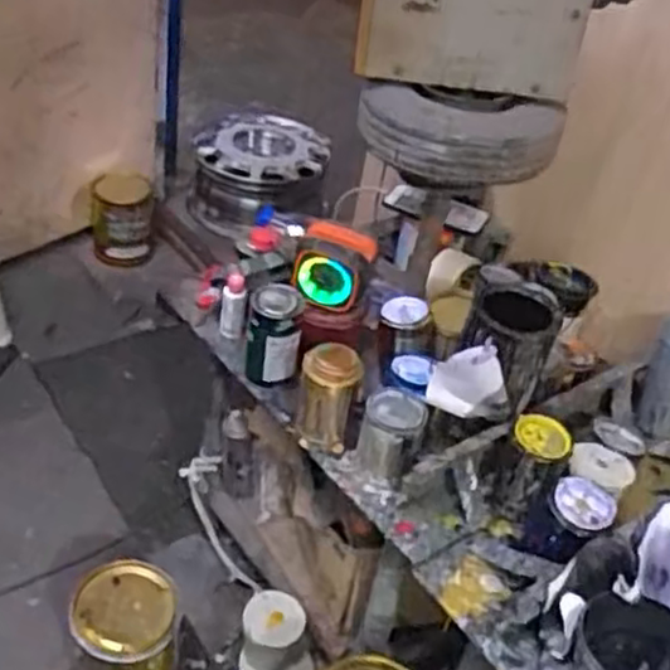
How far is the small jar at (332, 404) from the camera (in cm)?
113.0
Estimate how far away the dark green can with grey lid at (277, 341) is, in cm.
120.3
